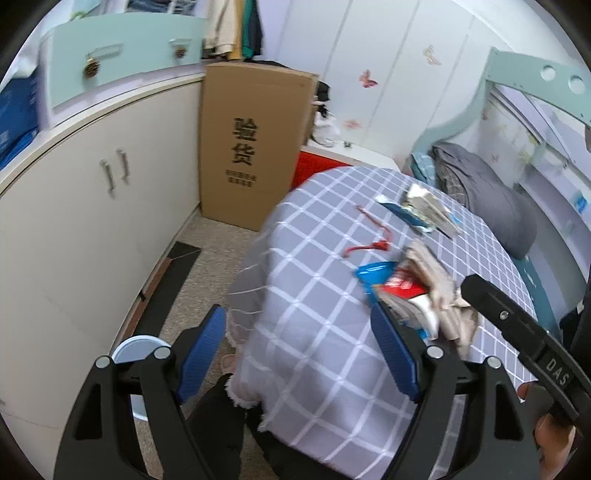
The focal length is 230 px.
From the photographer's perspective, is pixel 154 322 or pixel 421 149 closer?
pixel 154 322

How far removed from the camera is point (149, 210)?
2.322ft

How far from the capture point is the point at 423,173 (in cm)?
127.6

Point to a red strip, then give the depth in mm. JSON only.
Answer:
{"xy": [376, 245], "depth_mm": 268}

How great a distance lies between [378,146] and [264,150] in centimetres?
96.2

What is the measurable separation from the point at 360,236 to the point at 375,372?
166mm

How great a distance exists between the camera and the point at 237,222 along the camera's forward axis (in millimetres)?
1191

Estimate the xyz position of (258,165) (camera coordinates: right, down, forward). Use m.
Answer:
(-0.170, -0.355, 0.945)

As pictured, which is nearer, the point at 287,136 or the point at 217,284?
the point at 287,136

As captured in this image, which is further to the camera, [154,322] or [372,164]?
[372,164]

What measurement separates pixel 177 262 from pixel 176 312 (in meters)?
0.261

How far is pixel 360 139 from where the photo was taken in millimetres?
1437

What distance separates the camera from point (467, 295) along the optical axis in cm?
12.4

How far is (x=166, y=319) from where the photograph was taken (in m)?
0.779

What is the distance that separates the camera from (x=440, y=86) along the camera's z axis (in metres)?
1.008

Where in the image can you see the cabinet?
(92, 207)

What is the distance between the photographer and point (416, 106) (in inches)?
46.01

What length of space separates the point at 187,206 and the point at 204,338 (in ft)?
3.575

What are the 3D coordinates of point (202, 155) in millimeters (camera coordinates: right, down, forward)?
(-438, -422, 929)
